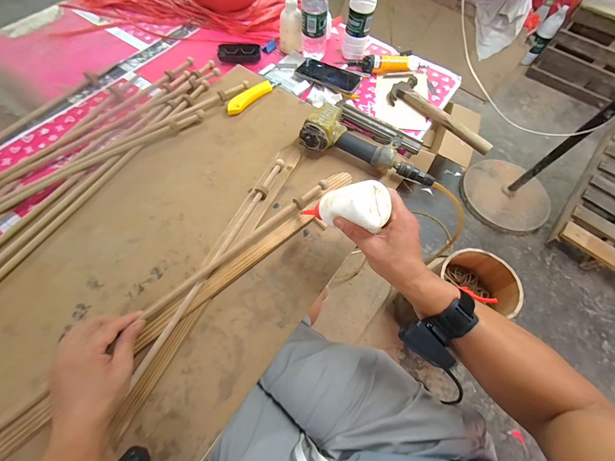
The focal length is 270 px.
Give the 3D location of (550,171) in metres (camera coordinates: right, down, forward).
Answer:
(1.163, -0.281, 1.310)

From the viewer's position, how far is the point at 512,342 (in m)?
0.320

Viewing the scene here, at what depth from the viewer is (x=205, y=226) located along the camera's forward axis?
1.640 feet

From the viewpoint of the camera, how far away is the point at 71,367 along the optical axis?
1.022ft

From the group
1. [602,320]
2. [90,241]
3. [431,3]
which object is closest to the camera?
[90,241]

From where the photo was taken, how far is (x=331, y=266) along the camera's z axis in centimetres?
48.5

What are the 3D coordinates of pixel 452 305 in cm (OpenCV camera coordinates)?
(18.1, 9.4, 34.1)

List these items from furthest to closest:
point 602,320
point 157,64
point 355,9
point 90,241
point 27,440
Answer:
point 602,320 → point 157,64 → point 355,9 → point 90,241 → point 27,440

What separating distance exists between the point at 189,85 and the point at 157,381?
61.2 centimetres

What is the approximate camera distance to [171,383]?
1.311ft

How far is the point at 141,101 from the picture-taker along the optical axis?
626 mm

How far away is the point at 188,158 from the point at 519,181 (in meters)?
1.287

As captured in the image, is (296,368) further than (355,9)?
No

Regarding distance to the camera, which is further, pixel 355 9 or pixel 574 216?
pixel 574 216

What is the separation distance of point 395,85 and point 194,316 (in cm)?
66.4

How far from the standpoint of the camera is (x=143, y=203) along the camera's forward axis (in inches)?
20.34

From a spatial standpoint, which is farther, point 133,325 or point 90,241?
point 90,241

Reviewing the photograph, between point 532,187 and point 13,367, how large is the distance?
1681mm

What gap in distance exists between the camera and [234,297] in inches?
17.99

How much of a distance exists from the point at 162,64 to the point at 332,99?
458 millimetres

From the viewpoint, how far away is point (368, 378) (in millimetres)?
434

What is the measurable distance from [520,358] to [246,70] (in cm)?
75.9

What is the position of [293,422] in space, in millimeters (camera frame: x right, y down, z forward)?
(-23, 330, 468)
